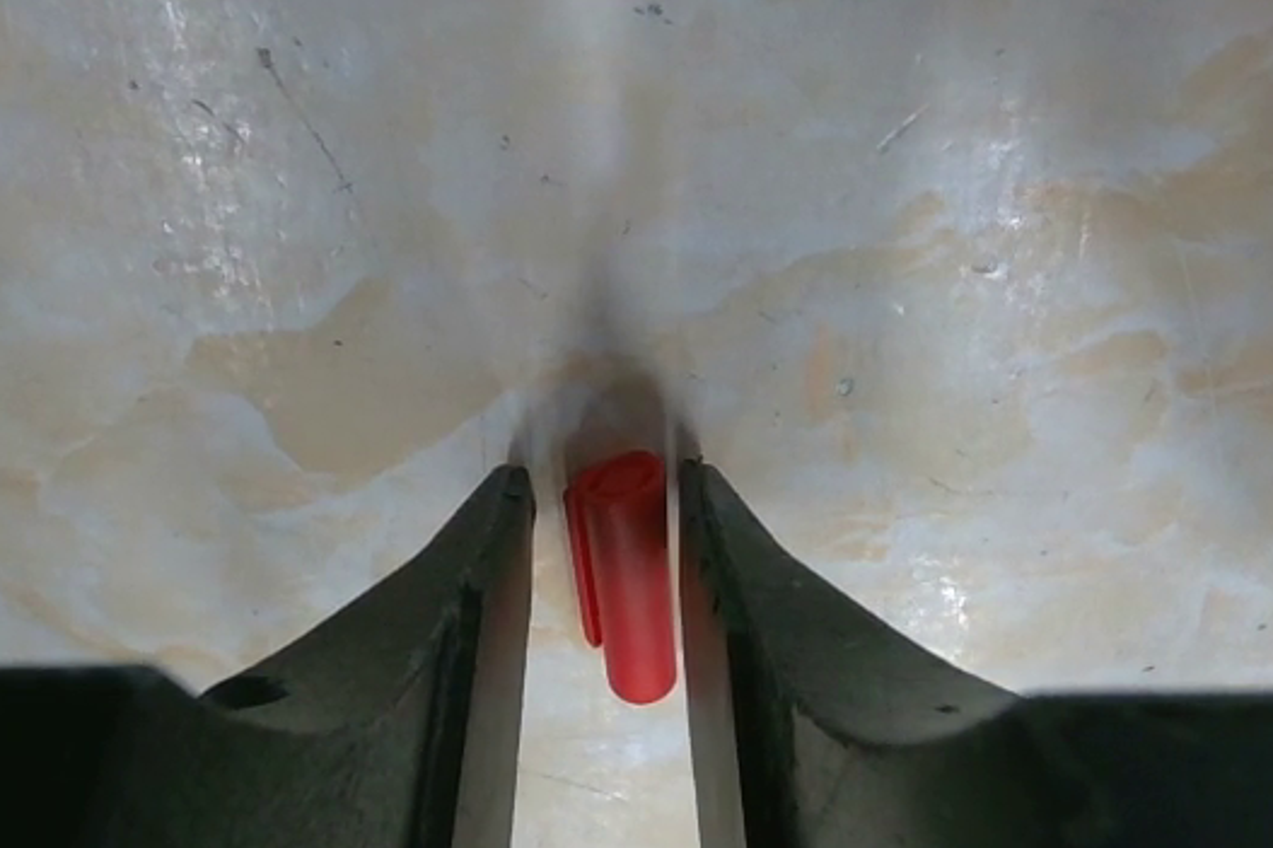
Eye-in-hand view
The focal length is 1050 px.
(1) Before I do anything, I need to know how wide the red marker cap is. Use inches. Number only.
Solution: 0.6
